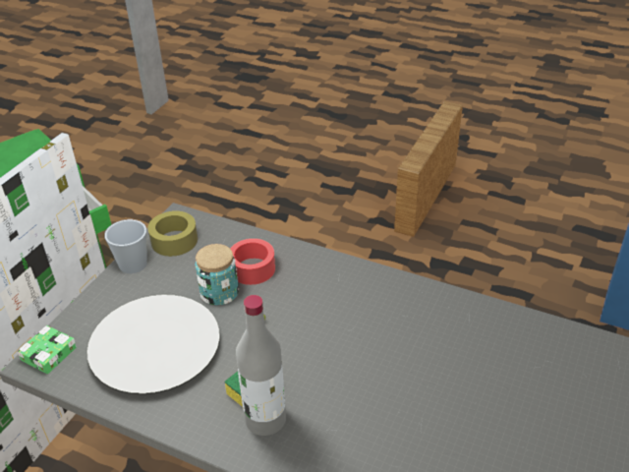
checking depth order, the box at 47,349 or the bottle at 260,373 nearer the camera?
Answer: The bottle.
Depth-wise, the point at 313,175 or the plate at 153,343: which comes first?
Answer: The plate at 153,343.
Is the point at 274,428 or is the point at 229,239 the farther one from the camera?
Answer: The point at 229,239.
